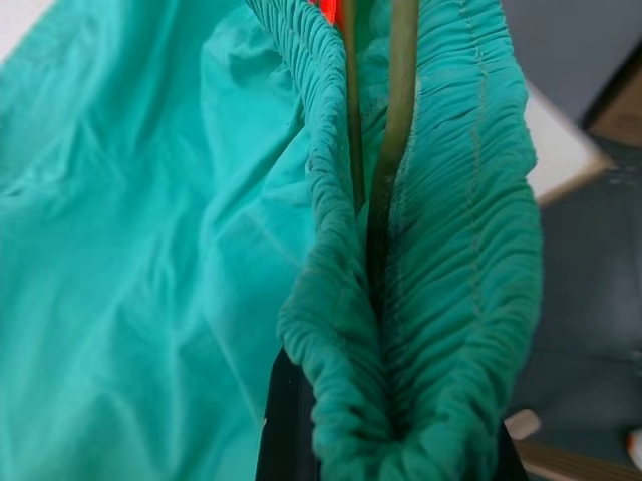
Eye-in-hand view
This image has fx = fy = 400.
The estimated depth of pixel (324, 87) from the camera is 4.0 inches.
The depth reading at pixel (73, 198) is 8.1 inches.
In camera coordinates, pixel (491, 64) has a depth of 3.7 inches.
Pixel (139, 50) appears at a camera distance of 8.3 inches.
